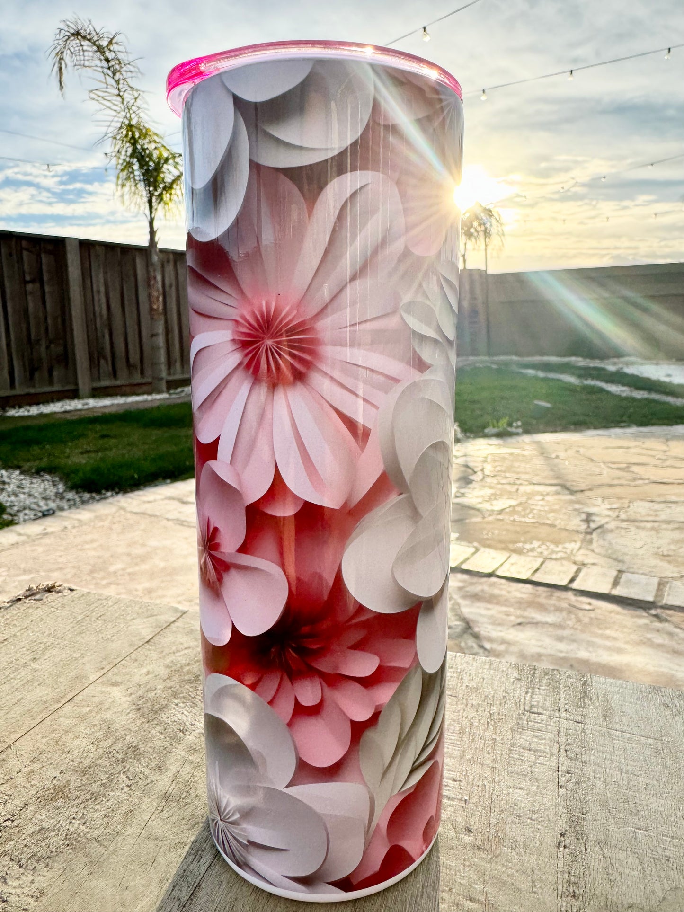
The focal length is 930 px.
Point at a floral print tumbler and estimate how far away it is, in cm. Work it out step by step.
Location: (322, 450)
Opposite edges: (315, 42), (328, 898)
Span in pixels = √((328 - 315)² + (898 - 42)²) = 856 px
Physical span ≈ 21.3 cm
Distance = focal length · physical span / span in pixels = 930 · 21.3 / 856 = 23.1 cm
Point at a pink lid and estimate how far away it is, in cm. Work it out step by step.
Location: (295, 49)
Opposite edges: (169, 74), (450, 74)
Span in pixels = 450 - 169 = 281 px
Physical span ≈ 6.6 cm
Distance = focal length · physical span / span in pixels = 930 · 6.6 / 281 = 21.8 cm
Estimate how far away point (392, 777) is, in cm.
24.3
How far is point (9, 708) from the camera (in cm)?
33.0
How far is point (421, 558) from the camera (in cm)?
24.1
